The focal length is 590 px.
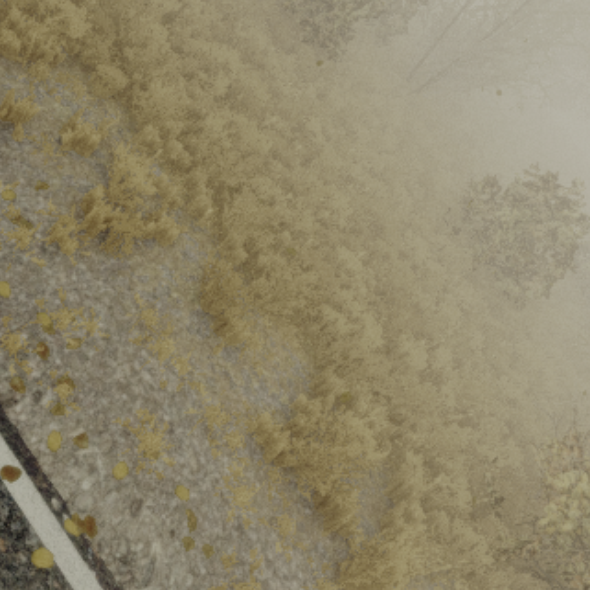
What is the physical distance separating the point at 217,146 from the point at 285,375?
3.27 meters

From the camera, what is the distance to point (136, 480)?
495cm

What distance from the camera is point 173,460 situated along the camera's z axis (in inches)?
209

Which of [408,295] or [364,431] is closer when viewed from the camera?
[364,431]

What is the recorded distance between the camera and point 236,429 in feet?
19.7

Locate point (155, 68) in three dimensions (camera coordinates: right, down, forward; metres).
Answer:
(-1.96, -3.18, 7.73)

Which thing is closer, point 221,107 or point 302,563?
point 302,563

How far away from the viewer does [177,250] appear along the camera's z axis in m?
6.56

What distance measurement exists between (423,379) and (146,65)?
251 inches

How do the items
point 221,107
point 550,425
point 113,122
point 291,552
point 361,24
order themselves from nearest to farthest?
point 291,552
point 113,122
point 221,107
point 550,425
point 361,24

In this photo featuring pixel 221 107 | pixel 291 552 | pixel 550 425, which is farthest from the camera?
pixel 550 425

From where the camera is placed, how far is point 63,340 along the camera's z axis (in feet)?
16.3

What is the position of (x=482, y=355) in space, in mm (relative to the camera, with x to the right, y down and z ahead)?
(3390, 996, 11390)

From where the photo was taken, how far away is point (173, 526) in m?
5.03

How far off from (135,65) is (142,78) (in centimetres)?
32

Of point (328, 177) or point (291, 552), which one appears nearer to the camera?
point (291, 552)

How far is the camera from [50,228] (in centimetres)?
525

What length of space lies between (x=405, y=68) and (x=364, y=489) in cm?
1516

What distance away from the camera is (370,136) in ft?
40.4

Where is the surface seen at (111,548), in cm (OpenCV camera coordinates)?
(-133, 175, 451)
